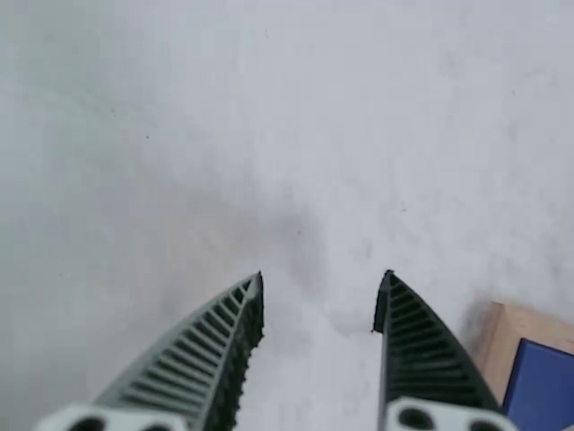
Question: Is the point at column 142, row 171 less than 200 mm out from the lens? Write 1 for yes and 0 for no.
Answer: 1

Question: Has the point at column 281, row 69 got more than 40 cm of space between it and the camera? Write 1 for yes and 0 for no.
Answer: 0

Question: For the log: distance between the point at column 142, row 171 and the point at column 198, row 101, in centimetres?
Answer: approx 3.3 cm

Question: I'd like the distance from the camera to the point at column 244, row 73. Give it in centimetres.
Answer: Around 15.1 cm.

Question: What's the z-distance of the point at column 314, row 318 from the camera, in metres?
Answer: I'd estimate 0.147 m.

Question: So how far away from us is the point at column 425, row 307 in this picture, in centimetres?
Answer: 10.8 cm from the camera.

